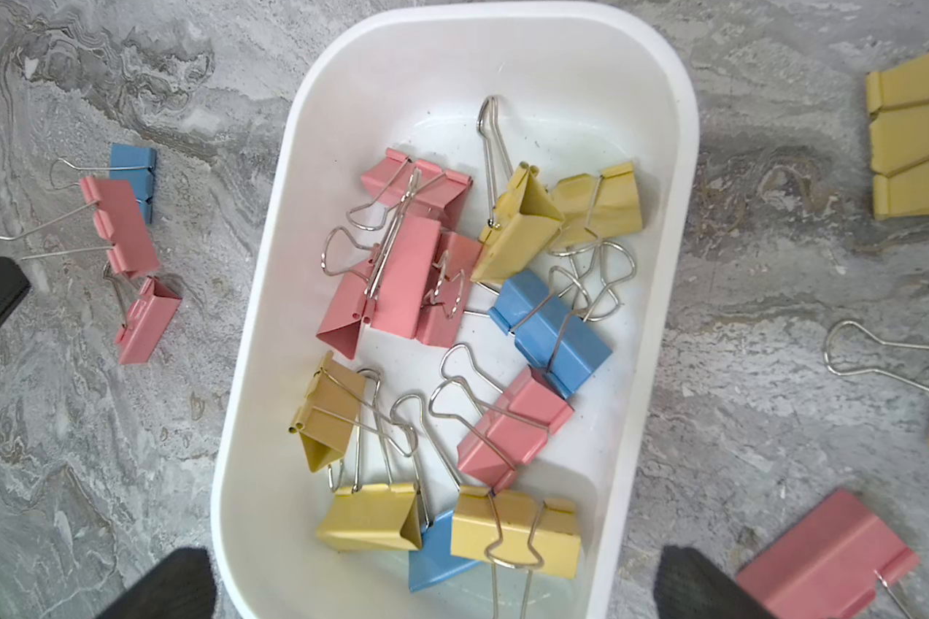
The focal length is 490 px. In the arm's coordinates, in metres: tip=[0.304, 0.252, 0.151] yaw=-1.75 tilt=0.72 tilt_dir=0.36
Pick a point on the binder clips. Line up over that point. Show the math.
Binder clips: at (395, 285)
Spot straight below the gripper: (565, 458)
Offset right in the picture ≈ -0.066 m
Offset up in the picture ≈ 0.069 m
Picture right, in the arm's axes = (cos(yaw), sin(yaw)) = (cos(-1.75), sin(-1.75)) = (-0.178, -0.984)
Picture up, in the arm's axes = (-sin(yaw), cos(yaw)) = (0.984, -0.178)
Move = offset right × picture right + offset up × picture up = -0.066 × (-0.178, -0.984) + 0.069 × (0.984, -0.178) = (0.080, 0.053) m
Goal = tip + move = (0.304, 0.252) + (0.080, 0.053) = (0.384, 0.305) m
Distance to move = √(0.080² + 0.053²) = 0.096 m
Already lined up (within 0.02 m)? 0.096 ≥ 0.02, so no
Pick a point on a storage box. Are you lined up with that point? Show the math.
Storage box: at (583, 90)
Spot straight below the gripper: (565, 458)
Offset right in the picture ≈ 0.015 m
Offset up in the picture ≈ 0.147 m
Picture right, in the arm's axes = (cos(yaw), sin(yaw)) = (cos(-1.75), sin(-1.75)) = (-0.178, -0.984)
Picture up, in the arm's axes = (-sin(yaw), cos(yaw)) = (0.984, -0.178)
Move = offset right × picture right + offset up × picture up = 0.015 × (-0.178, -0.984) + 0.147 × (0.984, -0.178) = (0.142, -0.041) m
Goal = tip + move = (0.304, 0.252) + (0.142, -0.041) = (0.446, 0.211) m
Distance to move = √(0.142² + (-0.041)²) = 0.148 m
Lined up (within 0.02 m)? 0.148 ≥ 0.02, so no
